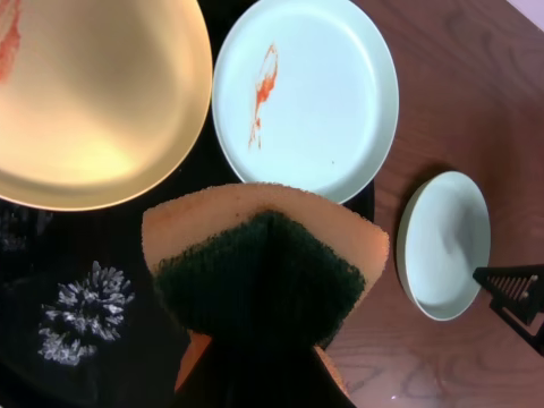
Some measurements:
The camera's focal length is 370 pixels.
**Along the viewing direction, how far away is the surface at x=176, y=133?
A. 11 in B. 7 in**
A.

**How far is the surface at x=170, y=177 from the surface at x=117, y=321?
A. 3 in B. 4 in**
B.

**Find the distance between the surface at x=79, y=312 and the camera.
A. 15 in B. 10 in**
B.

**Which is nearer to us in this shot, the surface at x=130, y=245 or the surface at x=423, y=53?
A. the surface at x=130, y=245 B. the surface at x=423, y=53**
A.

